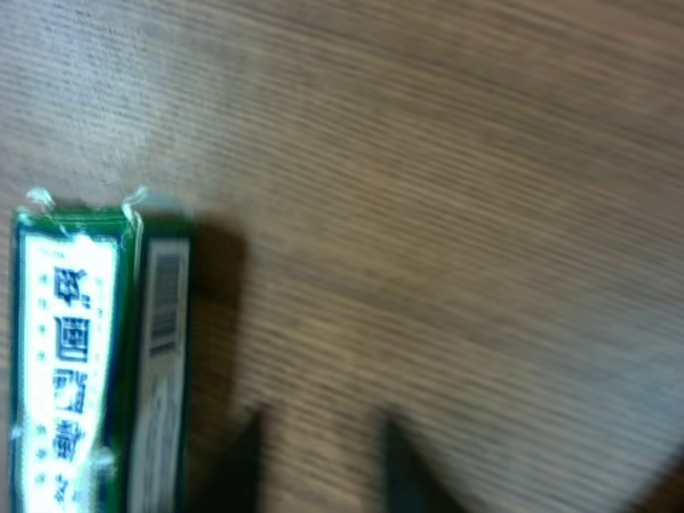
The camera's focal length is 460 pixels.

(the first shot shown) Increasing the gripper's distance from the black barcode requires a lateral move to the right.
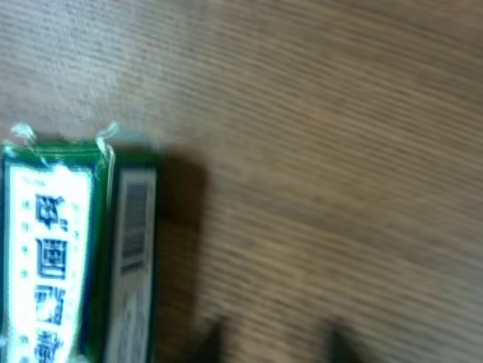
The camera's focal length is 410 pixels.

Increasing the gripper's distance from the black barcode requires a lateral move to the right.
